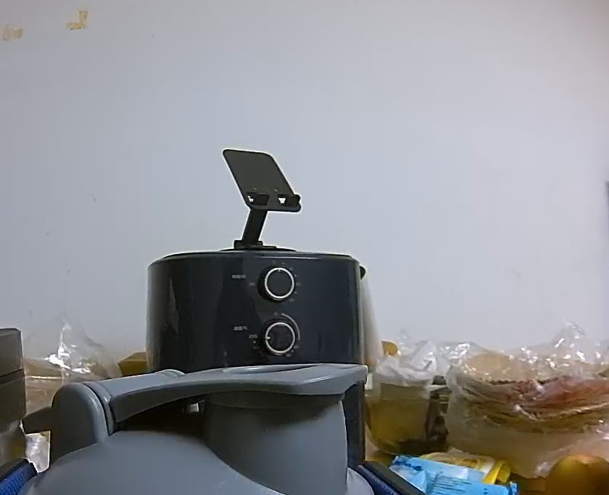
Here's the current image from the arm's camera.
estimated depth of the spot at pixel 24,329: 903 mm
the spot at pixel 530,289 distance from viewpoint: 1267 mm
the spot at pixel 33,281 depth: 921 mm
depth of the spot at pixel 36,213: 939 mm
